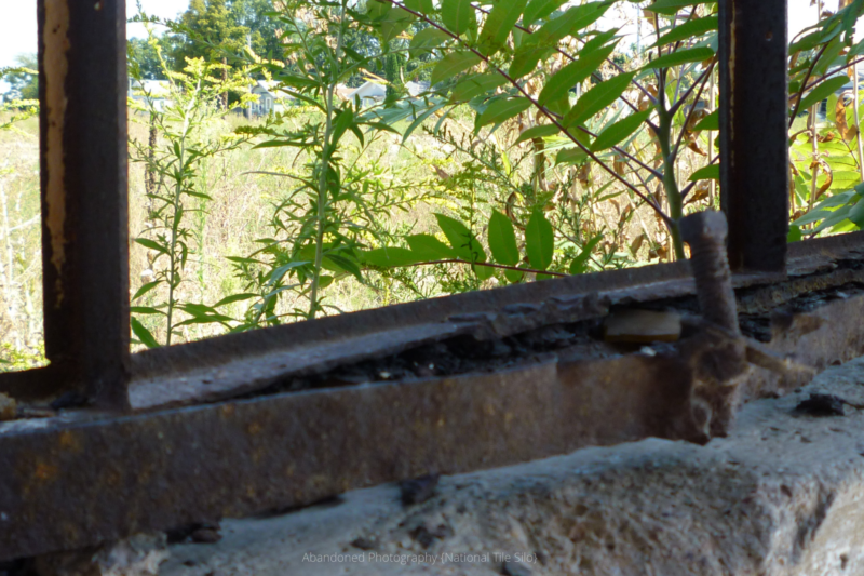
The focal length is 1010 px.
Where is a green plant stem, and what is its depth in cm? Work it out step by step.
Pixel: (670, 175)
Edge pixels: (661, 84), (680, 259)
Apparent size = sqrt((680 - 661)^2 + (259 - 84)^2) = 176 px
Real size: about 14.3 cm
Distance = focal length * real size / apparent size = 1010 * 14.3 / 176 = 82.1 cm
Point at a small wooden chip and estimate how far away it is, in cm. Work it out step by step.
Pixel: (642, 326)
Edge pixels: (603, 327), (680, 325)
Apparent size = sqrt((680 - 603)^2 + (327 - 325)^2) = 77 px
Real size: about 4.0 cm
Distance = focal length * real size / apparent size = 1010 * 4.0 / 77 = 52.5 cm
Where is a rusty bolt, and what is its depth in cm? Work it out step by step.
Pixel: (711, 267)
Edge pixels: (700, 212), (726, 329)
Apparent size = sqrt((726 - 700)^2 + (329 - 212)^2) = 120 px
Real size: about 5.5 cm
Distance = focal length * real size / apparent size = 1010 * 5.5 / 120 = 46.3 cm
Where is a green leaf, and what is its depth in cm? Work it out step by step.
Pixel: (574, 74)
Edge pixels: (537, 102), (616, 42)
Apparent size = sqrt((616 - 537)^2 + (102 - 42)^2) = 99 px
Real size: about 7.1 cm
Distance = focal length * real size / apparent size = 1010 * 7.1 / 99 = 72.4 cm
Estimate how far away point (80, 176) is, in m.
0.43
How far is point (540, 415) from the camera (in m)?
0.48
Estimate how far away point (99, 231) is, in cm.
42.7
